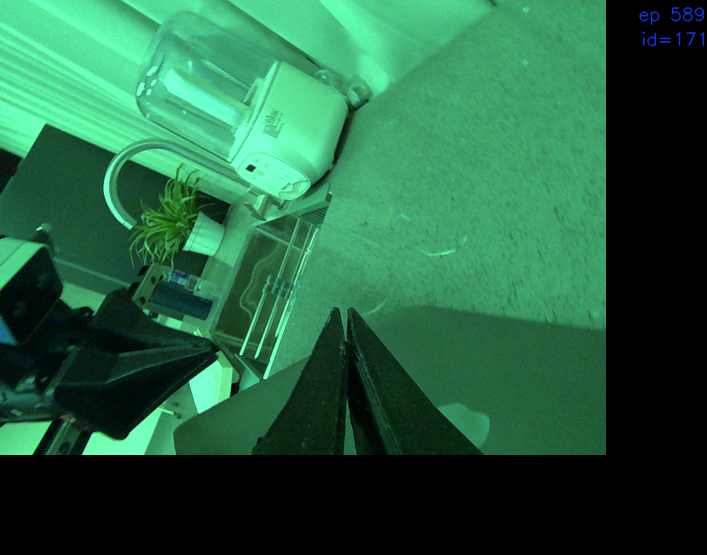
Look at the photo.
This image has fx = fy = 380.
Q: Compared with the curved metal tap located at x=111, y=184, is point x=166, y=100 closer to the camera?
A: Yes.
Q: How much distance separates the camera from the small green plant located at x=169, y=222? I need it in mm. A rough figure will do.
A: About 1469 mm.
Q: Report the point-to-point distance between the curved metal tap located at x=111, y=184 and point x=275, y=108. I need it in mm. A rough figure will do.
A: About 411 mm.
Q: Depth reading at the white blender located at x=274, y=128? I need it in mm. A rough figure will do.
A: About 635 mm.
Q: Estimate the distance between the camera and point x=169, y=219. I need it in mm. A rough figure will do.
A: About 1490 mm.
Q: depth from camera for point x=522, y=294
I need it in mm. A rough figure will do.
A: About 248 mm.
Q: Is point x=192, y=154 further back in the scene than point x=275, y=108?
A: Yes.
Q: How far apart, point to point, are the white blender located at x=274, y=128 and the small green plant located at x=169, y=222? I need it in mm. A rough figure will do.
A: About 967 mm.
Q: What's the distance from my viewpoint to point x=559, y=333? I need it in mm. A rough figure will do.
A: About 206 mm.
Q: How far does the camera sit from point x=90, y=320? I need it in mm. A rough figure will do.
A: About 239 mm.
